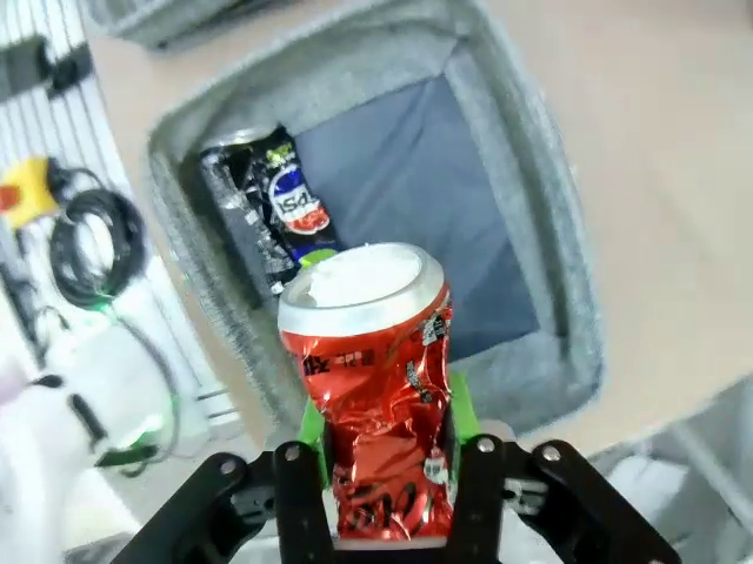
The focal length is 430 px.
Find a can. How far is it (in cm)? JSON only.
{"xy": [365, 317], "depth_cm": 11.6}
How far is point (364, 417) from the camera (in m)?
0.122
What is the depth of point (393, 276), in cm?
12.8
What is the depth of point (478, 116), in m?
0.268
